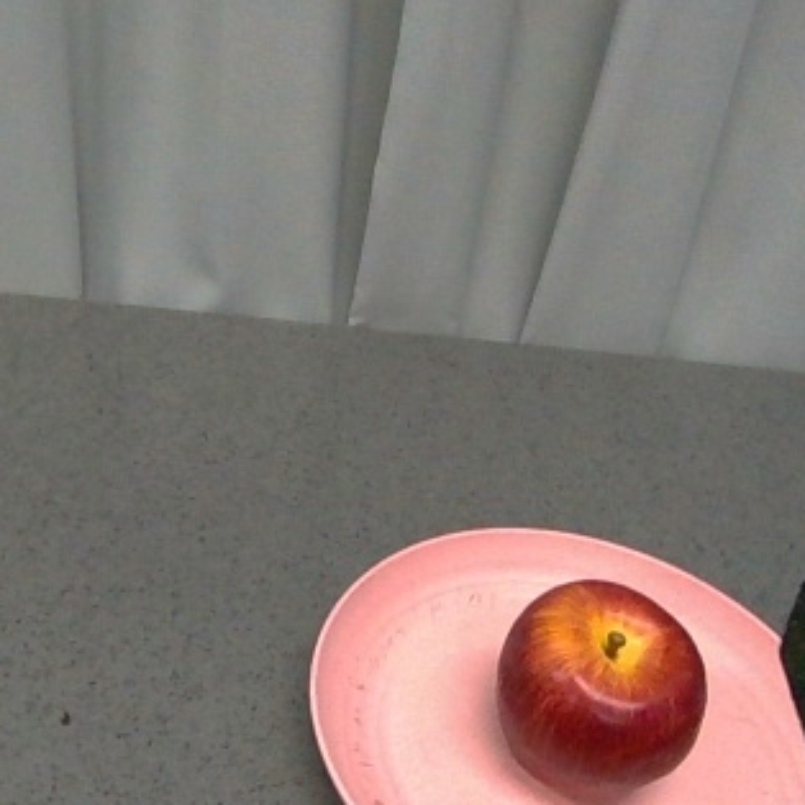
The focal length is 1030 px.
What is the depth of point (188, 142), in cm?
70.0
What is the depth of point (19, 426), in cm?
62.5
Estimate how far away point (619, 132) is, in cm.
64.6
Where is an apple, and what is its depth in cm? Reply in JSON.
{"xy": [601, 675], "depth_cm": 38.6}
